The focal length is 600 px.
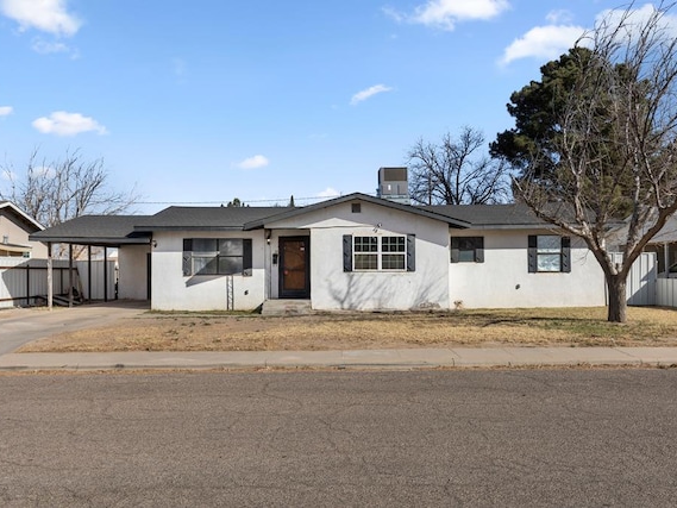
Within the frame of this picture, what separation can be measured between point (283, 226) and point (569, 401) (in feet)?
45.0

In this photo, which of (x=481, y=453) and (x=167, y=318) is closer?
(x=481, y=453)

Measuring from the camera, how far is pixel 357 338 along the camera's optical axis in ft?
43.3

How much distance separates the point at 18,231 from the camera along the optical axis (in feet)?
93.4

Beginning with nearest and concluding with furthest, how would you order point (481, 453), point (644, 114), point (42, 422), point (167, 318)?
1. point (481, 453)
2. point (42, 422)
3. point (644, 114)
4. point (167, 318)

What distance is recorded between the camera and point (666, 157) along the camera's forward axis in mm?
14259

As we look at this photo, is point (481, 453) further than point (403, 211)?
No

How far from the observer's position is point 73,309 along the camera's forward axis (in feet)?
70.8

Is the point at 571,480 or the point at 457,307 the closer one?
the point at 571,480

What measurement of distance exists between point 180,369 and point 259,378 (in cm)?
171

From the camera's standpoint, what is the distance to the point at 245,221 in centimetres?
2134

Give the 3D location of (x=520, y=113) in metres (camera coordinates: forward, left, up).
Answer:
(37.27, -11.24, 8.67)

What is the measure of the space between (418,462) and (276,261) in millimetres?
16201

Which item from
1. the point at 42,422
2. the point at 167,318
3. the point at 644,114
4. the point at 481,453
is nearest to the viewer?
the point at 481,453

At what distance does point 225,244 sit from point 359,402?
14.2 metres

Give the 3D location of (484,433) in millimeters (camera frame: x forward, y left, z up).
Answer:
(6165, -1497, -1839)

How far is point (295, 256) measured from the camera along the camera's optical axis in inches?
839

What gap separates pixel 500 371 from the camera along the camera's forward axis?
9789 mm

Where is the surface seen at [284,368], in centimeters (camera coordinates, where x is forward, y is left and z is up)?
(1018, 91, -195)

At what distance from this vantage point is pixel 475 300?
21461 mm

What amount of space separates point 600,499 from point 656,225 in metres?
11.4

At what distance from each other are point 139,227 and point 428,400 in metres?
15.4

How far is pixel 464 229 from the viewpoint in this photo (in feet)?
69.2
